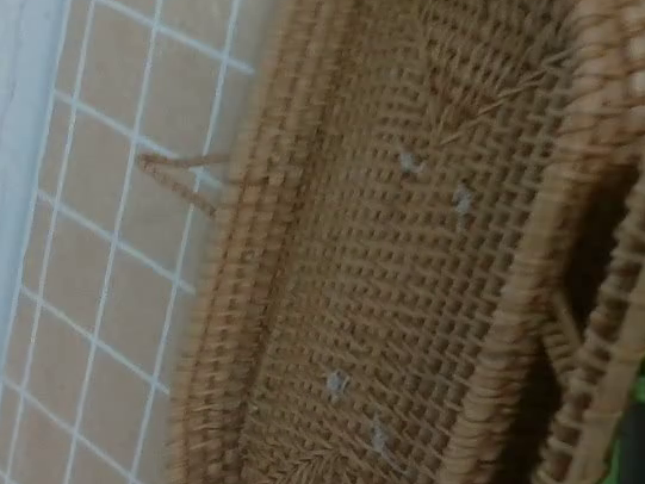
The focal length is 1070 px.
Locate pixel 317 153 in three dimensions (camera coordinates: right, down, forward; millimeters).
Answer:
(-2, -30, 364)

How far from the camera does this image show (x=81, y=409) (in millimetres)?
528

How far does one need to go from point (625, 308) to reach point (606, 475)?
3.0 cm

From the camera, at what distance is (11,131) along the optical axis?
1.742ft

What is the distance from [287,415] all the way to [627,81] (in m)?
0.195

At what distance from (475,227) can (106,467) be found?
281 mm

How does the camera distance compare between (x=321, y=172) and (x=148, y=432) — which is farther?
(x=148, y=432)

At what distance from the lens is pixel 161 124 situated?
471mm

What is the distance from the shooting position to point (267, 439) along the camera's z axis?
0.377m

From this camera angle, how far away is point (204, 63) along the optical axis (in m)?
0.449

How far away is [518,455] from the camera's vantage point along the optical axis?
24.6 centimetres

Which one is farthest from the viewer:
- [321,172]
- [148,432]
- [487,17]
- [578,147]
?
[148,432]

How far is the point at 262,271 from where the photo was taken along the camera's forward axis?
37.5 cm

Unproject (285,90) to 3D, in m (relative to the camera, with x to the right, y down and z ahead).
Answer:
(-0.012, -0.049, 0.354)

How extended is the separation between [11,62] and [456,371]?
0.996 feet

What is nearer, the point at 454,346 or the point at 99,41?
the point at 454,346

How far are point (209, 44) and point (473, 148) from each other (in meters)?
0.178

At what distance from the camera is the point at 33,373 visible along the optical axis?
0.553m

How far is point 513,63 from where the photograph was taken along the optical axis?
28.5cm

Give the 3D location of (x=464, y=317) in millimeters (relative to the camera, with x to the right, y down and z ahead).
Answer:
(39, 21, 298)

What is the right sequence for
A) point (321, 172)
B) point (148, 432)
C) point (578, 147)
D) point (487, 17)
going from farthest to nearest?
point (148, 432), point (321, 172), point (487, 17), point (578, 147)

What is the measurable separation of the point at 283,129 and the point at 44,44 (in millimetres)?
206

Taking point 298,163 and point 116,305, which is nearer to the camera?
point 298,163
